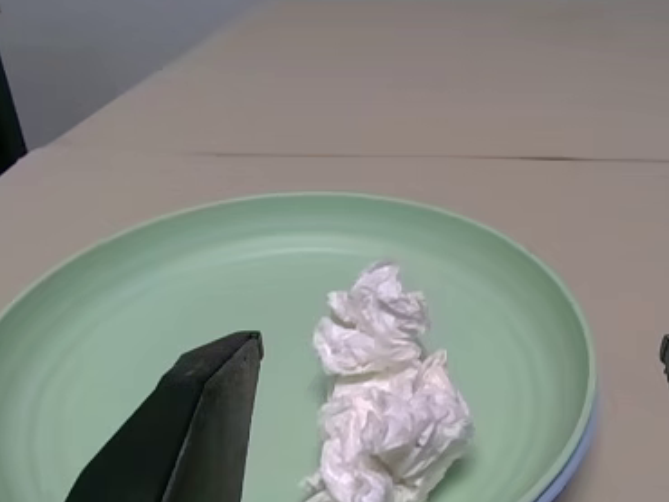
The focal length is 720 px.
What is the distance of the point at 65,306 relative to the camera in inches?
10.29

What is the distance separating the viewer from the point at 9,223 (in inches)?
15.52

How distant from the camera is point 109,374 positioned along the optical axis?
9.60 inches

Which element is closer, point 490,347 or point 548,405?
point 548,405

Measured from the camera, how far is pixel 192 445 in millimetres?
89

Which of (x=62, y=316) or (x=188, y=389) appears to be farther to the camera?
(x=62, y=316)

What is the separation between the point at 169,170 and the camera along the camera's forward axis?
452mm

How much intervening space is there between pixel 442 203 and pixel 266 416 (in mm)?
191

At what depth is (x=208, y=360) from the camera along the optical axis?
4.18 inches

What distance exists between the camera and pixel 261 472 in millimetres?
205

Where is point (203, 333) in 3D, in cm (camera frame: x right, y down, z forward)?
(-4.8, 3.1, 26.6)

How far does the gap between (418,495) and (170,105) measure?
0.471 metres

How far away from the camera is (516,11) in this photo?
2.849 feet

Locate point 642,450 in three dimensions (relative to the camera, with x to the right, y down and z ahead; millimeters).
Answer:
(96, 62, 211)

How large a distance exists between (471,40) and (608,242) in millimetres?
450

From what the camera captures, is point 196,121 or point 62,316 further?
point 196,121

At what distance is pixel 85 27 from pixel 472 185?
1.329m

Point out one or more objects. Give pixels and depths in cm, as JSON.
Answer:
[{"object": "crumpled tissue", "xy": [380, 425], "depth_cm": 17.3}, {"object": "green plate", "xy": [89, 383], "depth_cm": 23.8}]
